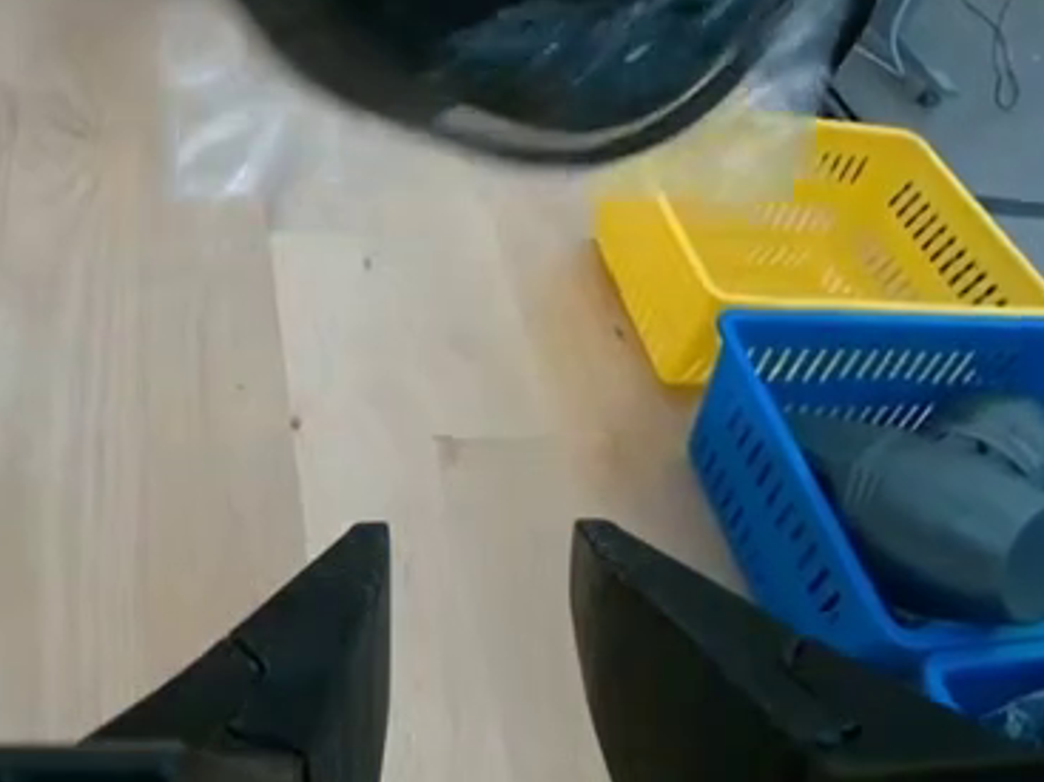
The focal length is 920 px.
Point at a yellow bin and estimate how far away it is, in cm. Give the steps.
Position in the image: (880, 240)
Edges: (615, 279), (981, 209)
Size in the image = √((981 - 615)² + (279 - 209)²) = 373 px
Real size ≈ 15.2 cm
Distance from the camera = focal length × real size / size in the image = 920 × 15.2 / 373 = 37.5 cm
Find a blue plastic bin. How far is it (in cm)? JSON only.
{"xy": [874, 368], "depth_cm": 31.4}
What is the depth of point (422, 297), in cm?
34.5
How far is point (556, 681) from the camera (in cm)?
25.7
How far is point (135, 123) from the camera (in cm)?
37.4
